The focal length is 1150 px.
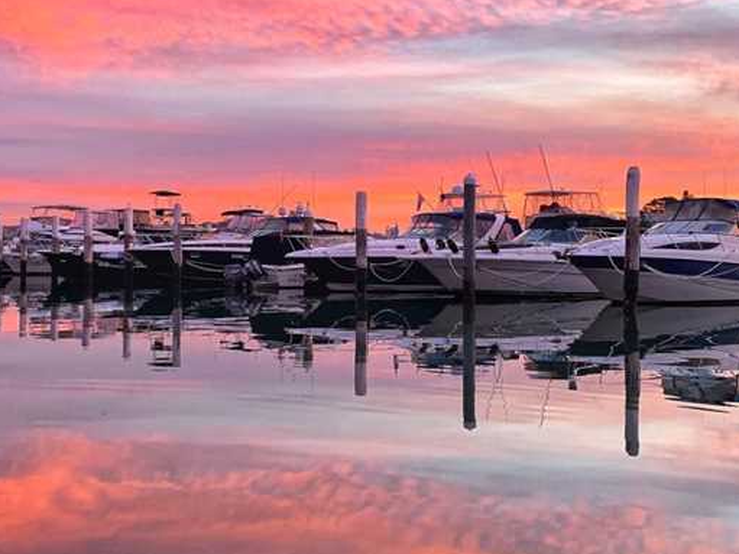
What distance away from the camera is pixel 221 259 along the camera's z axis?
150 feet

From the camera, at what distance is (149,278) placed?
54.4 meters

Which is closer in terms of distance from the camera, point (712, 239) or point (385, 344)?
point (385, 344)

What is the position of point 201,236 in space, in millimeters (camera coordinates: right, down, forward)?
(-8164, -1969, 55661)

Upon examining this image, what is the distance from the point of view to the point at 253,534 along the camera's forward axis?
6070mm

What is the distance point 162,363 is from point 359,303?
50.2 feet

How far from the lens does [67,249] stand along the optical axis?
52.5 meters

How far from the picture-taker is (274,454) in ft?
27.3

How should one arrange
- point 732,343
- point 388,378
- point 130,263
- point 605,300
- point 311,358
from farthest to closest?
1. point 130,263
2. point 605,300
3. point 732,343
4. point 311,358
5. point 388,378

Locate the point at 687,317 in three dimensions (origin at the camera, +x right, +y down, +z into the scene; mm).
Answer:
(6929, 881, 25672)

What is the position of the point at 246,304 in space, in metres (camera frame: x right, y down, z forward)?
(-3.56, 0.80, 33.17)

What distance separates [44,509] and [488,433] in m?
4.18

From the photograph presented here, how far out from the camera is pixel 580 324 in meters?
23.6

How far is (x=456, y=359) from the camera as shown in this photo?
1597 centimetres

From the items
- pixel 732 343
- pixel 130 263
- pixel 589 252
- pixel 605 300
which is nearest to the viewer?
pixel 732 343

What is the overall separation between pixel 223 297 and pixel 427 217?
750cm

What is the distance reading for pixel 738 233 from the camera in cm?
2995

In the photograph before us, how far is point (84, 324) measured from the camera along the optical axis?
22.7m

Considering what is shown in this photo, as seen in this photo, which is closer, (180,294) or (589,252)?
(589,252)

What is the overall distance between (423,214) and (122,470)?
28.9 m

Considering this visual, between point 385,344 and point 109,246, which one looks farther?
point 109,246

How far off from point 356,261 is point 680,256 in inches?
346

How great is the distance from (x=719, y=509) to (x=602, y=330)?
15.0 meters
